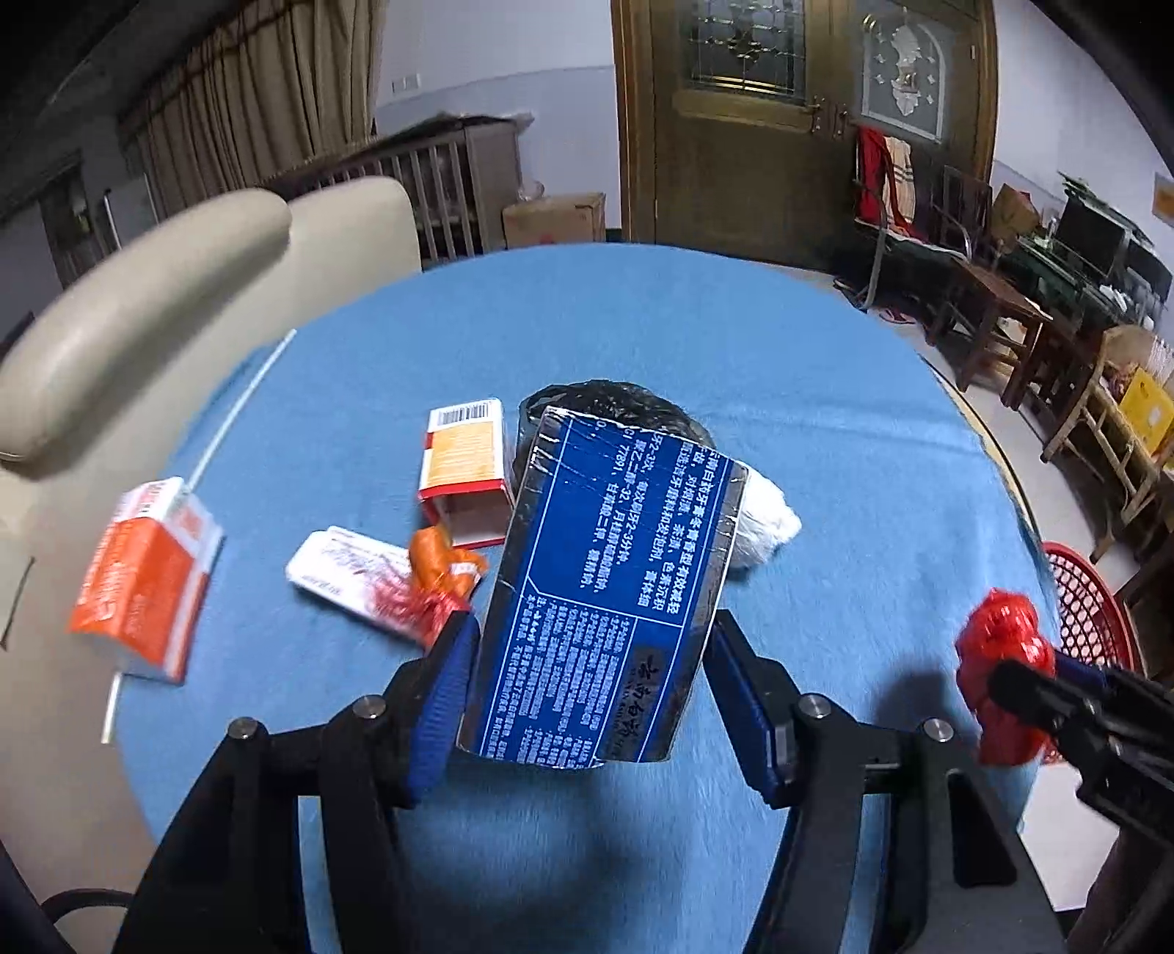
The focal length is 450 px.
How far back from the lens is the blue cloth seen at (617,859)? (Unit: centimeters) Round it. Roughly 15 cm from the viewpoint.
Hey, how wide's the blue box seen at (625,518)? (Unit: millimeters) Just about 52 mm.
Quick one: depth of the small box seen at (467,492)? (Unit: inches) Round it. 9 in or so.
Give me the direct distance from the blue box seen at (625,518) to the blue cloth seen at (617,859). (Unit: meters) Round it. Looks like 0.15 m.
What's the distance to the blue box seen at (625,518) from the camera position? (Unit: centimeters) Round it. Roughly 10 cm.
